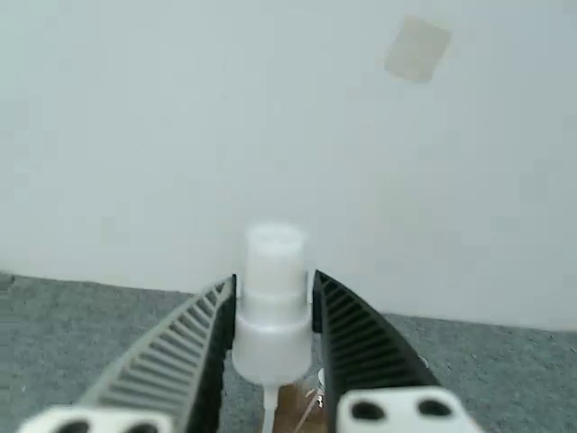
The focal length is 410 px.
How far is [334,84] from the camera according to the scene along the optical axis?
46.7cm

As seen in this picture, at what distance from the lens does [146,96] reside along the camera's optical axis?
0.467m

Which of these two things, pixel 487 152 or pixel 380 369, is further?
pixel 487 152

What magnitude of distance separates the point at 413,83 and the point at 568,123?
212 millimetres

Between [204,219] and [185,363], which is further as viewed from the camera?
[204,219]

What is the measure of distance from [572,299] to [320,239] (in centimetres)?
44.0

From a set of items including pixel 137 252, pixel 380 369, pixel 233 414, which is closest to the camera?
pixel 380 369

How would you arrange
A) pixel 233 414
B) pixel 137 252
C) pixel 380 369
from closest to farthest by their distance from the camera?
pixel 380 369 < pixel 233 414 < pixel 137 252

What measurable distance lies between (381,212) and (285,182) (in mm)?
142

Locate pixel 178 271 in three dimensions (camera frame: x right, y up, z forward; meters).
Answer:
(-0.163, -0.078, 0.603)

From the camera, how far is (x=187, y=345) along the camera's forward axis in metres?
0.093

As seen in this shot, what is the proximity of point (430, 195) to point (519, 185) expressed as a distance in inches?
4.75

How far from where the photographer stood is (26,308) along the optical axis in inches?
19.37

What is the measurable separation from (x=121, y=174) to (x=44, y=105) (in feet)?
0.365

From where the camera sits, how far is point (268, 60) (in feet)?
1.518

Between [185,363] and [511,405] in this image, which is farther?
[511,405]

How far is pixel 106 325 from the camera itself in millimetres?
496

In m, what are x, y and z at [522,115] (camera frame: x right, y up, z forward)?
(0.283, 0.125, 0.495)

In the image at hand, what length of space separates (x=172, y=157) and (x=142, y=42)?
131mm

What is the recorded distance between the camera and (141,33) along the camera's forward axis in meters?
0.443

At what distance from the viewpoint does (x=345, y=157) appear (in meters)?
0.514

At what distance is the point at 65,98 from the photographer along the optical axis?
1.541ft

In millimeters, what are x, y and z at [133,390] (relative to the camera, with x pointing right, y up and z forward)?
(-30, -33, 80)
